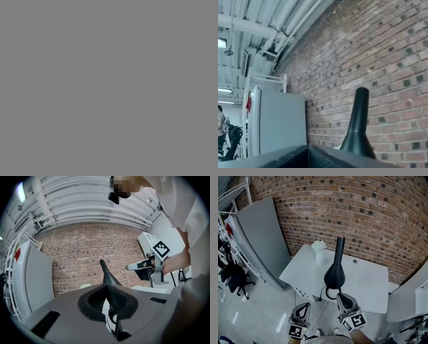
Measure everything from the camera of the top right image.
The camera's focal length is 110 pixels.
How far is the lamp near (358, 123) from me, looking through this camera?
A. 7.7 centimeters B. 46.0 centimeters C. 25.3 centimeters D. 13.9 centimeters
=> C
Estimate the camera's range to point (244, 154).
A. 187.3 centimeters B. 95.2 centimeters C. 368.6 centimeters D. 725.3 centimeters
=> B
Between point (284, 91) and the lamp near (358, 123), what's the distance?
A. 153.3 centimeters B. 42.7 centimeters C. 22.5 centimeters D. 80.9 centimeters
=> A
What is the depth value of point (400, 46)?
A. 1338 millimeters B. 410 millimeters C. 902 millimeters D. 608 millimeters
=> D
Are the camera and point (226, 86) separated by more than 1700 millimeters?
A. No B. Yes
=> B
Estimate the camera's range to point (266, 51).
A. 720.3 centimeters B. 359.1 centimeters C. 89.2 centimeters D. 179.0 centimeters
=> D
